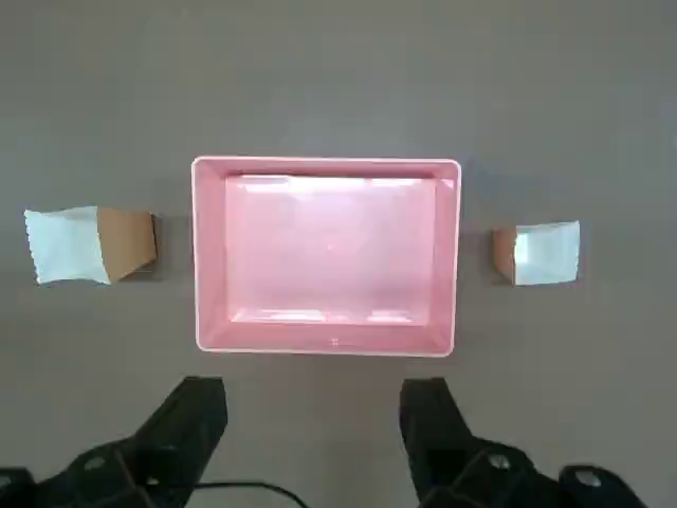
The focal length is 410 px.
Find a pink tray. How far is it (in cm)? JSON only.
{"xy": [325, 254], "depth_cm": 59.4}
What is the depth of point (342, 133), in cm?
57.5
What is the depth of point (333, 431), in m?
0.624
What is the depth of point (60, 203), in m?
0.595
